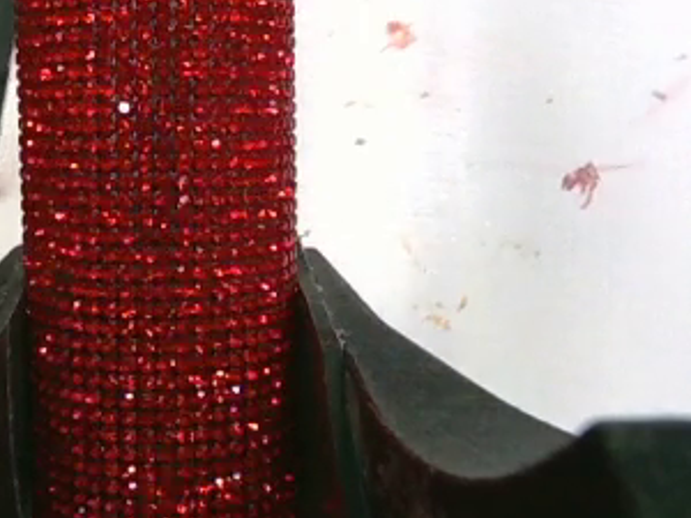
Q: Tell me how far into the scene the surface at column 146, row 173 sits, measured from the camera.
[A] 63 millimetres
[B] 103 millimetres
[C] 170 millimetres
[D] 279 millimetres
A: B
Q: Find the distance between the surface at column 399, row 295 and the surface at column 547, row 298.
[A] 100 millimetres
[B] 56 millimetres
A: B
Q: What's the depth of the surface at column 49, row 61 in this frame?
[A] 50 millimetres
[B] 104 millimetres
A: B
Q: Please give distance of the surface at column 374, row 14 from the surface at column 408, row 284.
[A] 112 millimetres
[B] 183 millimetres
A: A
